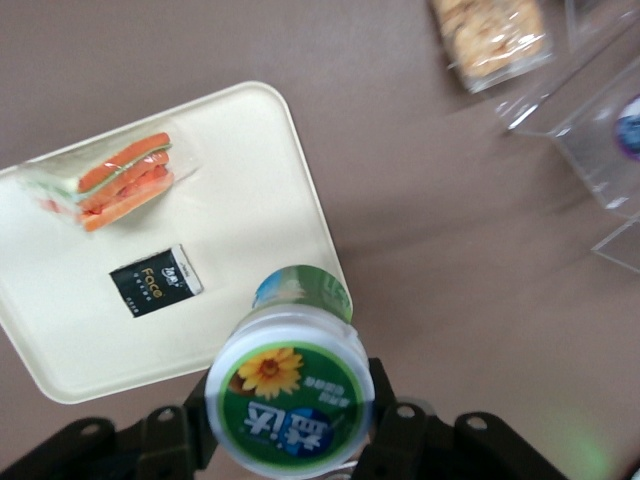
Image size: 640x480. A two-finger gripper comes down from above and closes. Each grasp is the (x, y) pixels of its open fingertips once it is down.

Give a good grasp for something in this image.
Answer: [[143, 245], [176, 308]]

